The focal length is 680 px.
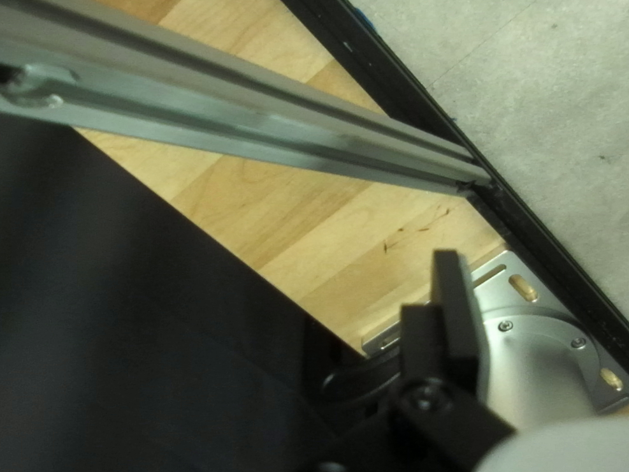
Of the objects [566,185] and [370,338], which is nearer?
[566,185]

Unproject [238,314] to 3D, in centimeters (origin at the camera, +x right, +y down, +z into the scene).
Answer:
(-5.5, 5.7, 50.4)

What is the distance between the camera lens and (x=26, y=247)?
448 mm

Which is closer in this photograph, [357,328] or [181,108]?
[181,108]

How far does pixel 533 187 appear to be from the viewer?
1.307ft

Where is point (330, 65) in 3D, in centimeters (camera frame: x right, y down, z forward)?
(0.9, -9.0, 36.1)

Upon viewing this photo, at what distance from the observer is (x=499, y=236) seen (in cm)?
39.5

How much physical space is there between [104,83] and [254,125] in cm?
4.9

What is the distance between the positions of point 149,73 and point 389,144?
4.91 inches

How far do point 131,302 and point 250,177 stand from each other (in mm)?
145

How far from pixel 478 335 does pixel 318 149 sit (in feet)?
0.419

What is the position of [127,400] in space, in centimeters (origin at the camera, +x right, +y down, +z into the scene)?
(-12.4, 11.0, 46.3)

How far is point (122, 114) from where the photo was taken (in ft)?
0.519

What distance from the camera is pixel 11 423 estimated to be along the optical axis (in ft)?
1.306

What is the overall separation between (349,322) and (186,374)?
134 mm

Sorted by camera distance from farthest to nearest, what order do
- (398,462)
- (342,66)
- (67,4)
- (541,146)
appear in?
1. (541,146)
2. (342,66)
3. (67,4)
4. (398,462)

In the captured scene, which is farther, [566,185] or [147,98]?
[566,185]

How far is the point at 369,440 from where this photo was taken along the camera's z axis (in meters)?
0.104

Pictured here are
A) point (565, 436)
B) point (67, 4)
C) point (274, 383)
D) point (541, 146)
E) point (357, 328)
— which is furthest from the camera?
point (274, 383)

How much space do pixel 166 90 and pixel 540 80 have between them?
0.852 ft

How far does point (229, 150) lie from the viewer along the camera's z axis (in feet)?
0.651

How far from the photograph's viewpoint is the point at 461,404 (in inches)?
4.05

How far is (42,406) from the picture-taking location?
0.416m
